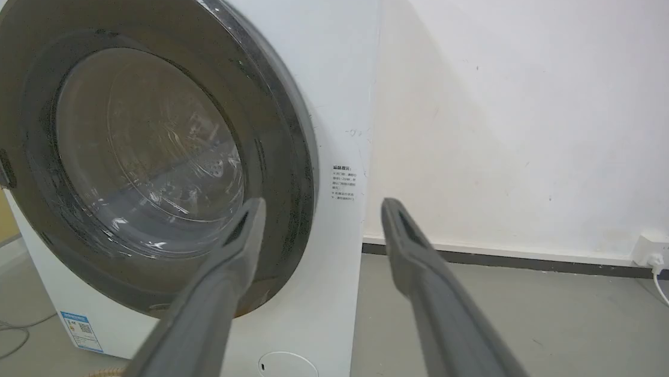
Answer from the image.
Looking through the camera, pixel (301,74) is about 33.2 cm away.
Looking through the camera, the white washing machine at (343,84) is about 32.9 cm away.
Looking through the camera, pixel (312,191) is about 33.0 cm away.
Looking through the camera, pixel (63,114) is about 39.1 cm away.
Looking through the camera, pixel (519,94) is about 78.9 cm away.
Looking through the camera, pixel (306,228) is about 34.6 cm away.
